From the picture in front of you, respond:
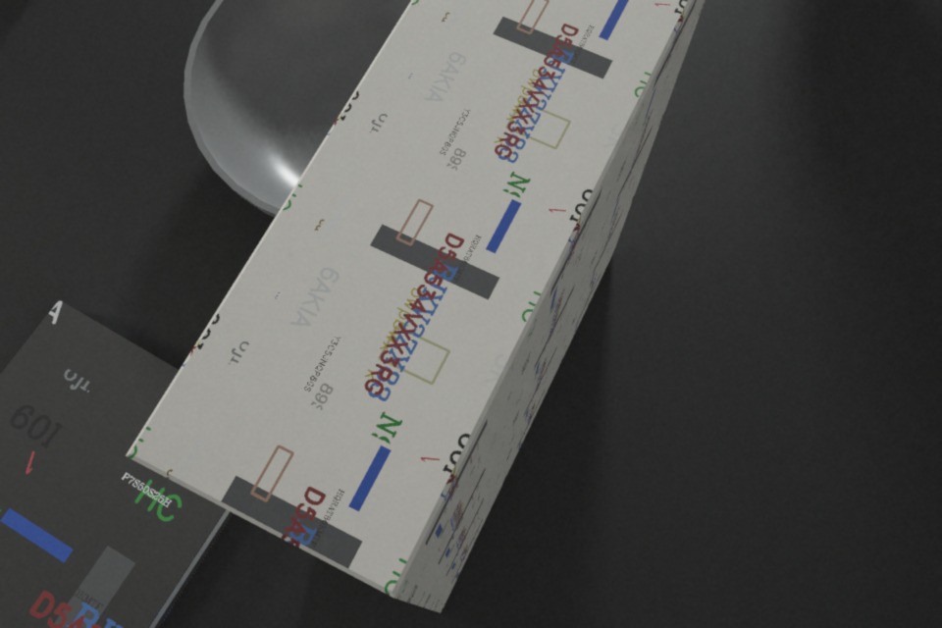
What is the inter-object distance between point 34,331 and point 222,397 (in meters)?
0.256

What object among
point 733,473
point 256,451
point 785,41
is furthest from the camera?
point 785,41

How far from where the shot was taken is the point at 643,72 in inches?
7.52

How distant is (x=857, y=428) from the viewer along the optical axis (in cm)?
37.5

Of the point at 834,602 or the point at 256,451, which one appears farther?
the point at 834,602

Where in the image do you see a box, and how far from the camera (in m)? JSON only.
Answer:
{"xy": [424, 284], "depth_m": 0.175}

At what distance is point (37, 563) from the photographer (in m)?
0.346

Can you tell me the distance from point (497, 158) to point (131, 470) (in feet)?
0.807

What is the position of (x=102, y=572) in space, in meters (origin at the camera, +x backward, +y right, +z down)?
(-0.345, -0.145, 0.102)

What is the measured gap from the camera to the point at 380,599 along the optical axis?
353mm

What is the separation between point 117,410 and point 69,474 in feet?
0.102

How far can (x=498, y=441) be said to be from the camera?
233 millimetres

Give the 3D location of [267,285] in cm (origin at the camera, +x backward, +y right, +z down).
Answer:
(-17.5, -4.1, -0.6)

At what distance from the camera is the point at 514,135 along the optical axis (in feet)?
0.610

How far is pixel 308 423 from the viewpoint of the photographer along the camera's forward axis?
165 mm

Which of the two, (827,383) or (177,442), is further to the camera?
(827,383)

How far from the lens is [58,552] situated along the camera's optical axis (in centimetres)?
34.7

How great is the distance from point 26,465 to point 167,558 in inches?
2.84
